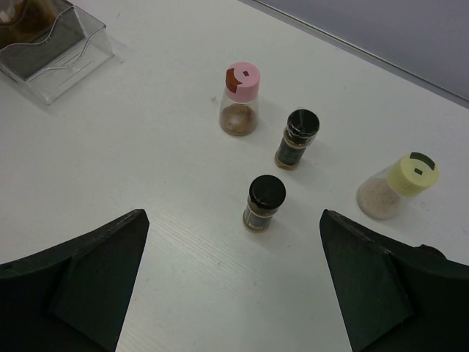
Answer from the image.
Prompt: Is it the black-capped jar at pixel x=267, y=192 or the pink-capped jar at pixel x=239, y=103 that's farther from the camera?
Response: The pink-capped jar.

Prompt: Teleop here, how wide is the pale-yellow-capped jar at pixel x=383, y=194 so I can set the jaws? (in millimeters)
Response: Approx. 47 millimeters.

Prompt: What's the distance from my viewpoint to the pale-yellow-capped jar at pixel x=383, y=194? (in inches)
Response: Approx. 14.9 inches.

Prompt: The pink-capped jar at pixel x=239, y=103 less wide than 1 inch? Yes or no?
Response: No.

